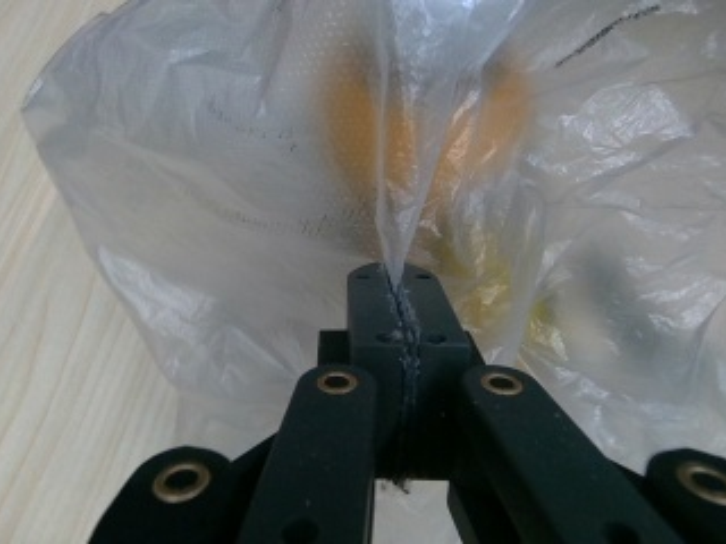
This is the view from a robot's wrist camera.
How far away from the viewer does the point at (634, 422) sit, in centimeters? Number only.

21.8

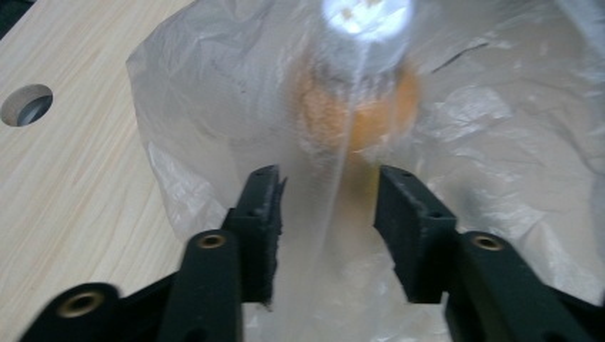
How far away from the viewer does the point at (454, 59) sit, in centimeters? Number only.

21.1

